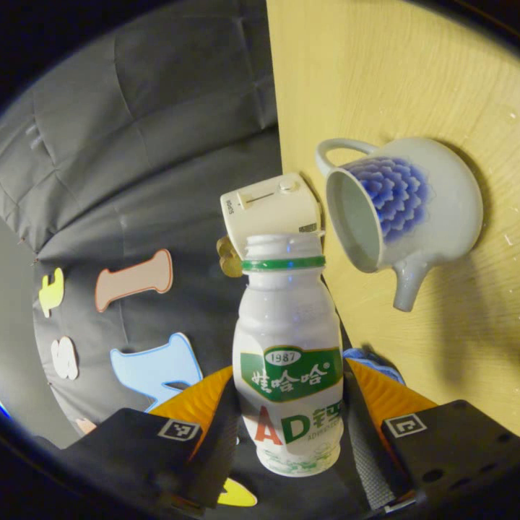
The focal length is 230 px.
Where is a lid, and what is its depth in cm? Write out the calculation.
Pixel: (284, 250)
Opposite edges: (246, 253), (321, 249)
Apparent size = sqrt((321 - 246)**2 + (253 - 249)**2) = 75 px
True size ~ 3.4 cm
Depth = focal length * true size / apparent size = 230 * 3.4 / 75 = 10.4 cm
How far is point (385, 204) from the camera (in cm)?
14.3
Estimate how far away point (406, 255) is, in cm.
15.9
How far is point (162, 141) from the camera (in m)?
0.567
